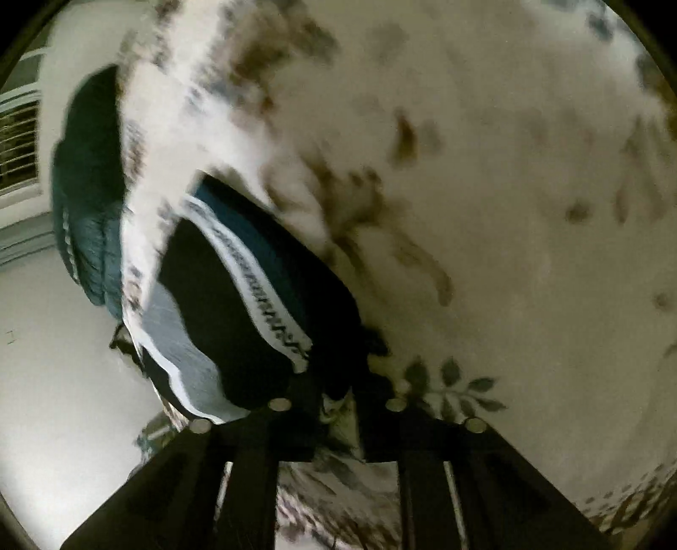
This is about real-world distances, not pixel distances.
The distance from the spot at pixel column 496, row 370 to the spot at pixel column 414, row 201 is 0.068 m.
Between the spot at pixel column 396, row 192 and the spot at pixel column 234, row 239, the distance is 0.083 m.
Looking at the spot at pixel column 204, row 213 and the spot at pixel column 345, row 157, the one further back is the spot at pixel column 204, row 213.
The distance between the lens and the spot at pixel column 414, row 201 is 0.083 m.
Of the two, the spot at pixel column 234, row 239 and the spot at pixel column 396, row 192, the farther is the spot at pixel column 234, row 239.
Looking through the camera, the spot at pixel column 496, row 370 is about 0.079 m away.
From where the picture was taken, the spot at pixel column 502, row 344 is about 0.076 m away.
